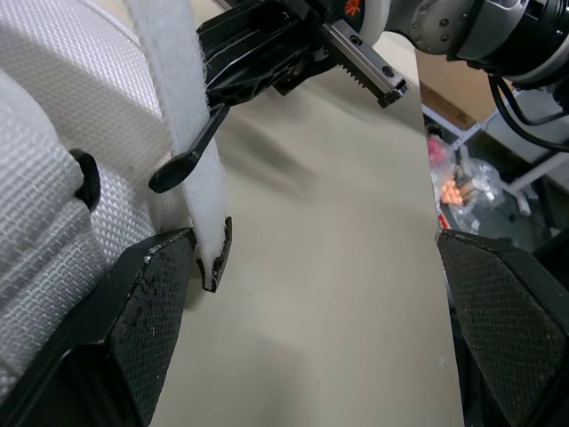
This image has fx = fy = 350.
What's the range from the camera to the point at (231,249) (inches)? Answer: 6 in
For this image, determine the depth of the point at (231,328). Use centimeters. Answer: 13 cm
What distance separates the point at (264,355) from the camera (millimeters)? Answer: 127 mm
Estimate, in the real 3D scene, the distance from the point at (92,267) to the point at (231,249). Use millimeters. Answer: 79 mm
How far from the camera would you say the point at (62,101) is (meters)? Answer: 0.08 m
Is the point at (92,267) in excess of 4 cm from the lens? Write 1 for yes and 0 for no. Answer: 1
